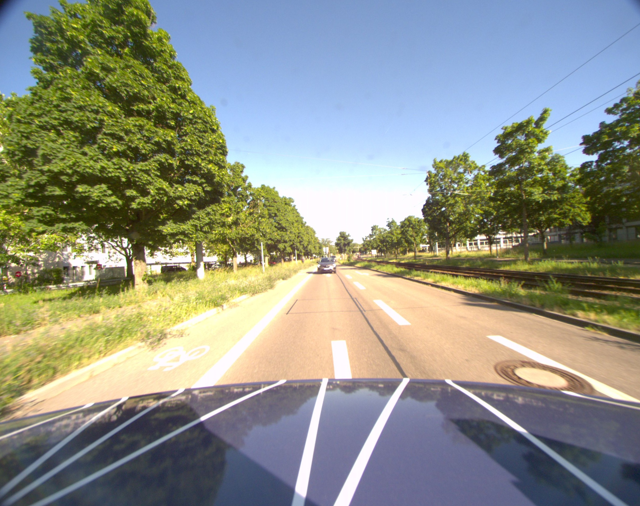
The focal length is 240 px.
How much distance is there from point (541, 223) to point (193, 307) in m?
41.2

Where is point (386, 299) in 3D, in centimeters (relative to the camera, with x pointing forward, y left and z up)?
(876, -248, -174)

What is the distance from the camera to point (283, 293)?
11.5m

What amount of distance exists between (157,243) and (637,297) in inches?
776

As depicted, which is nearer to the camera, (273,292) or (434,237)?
(273,292)

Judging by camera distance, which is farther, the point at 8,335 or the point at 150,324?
the point at 8,335

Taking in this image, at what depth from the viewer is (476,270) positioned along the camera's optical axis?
19.0 meters

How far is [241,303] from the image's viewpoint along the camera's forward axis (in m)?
7.78

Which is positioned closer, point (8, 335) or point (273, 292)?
point (8, 335)

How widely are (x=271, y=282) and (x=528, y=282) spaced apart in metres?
13.3

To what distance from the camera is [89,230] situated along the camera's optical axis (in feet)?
30.9

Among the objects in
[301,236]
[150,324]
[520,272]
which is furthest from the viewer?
[301,236]

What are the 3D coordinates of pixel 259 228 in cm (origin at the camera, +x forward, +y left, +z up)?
(2345, 581, 235)

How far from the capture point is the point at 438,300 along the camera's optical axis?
8.15 metres

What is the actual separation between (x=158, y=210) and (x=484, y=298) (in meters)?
12.8

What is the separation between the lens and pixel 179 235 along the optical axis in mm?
10658

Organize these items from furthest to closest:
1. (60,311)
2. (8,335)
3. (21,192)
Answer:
(21,192) → (60,311) → (8,335)

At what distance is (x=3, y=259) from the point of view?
2875 centimetres

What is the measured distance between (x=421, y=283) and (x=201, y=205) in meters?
12.1

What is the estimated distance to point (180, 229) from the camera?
405 inches

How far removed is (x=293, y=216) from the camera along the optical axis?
125 ft

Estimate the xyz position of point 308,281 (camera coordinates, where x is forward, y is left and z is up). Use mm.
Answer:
(16860, 791, -1995)

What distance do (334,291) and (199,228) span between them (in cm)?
698
